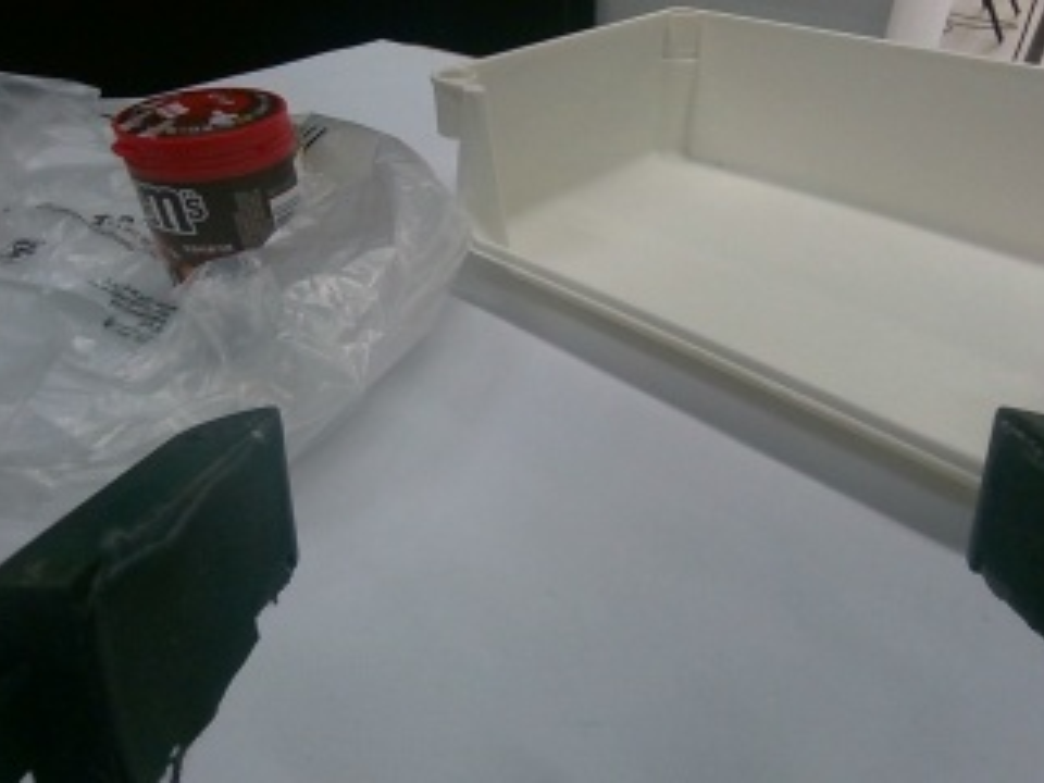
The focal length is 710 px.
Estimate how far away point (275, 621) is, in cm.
18.7
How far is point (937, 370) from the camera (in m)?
0.272
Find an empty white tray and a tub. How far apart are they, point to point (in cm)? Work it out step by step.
Empty white tray: at (859, 259), depth ≈ 33.8 cm
Tub: at (213, 174), depth ≈ 26.3 cm
Offset in the image plane ≈ 27.2 cm
Depth offset = 33.8 - 26.3 = 7.5 cm
Total distance = sqrt(offset in the image plane^2 + depth offset^2) = sqrt(27.2^2 + 7.5^2) = 28.2 cm
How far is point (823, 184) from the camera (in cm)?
38.8
